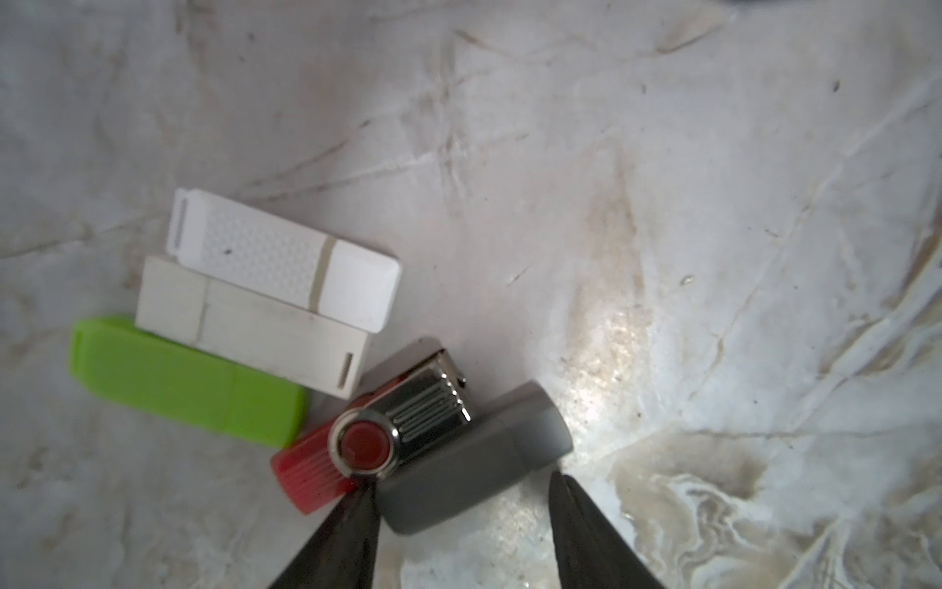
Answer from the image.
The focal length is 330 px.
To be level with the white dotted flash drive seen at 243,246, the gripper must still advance 0.8 cm.
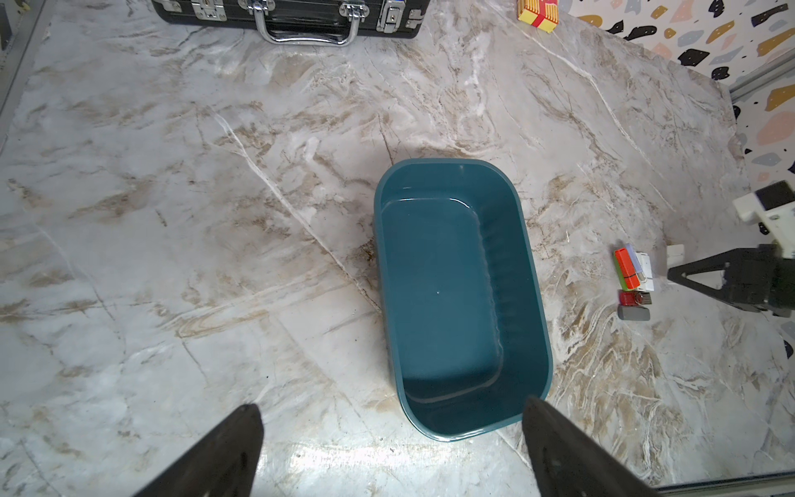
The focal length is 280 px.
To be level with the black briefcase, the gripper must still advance 32.4 cm.
